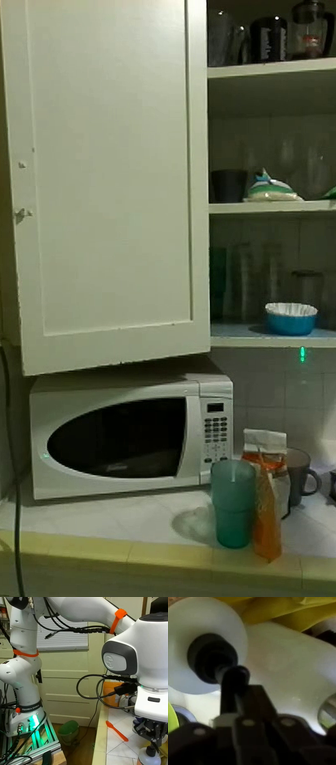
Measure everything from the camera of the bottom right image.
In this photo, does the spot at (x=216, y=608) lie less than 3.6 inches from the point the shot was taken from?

no

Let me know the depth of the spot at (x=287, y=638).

Roughly 281 millimeters from the viewpoint.

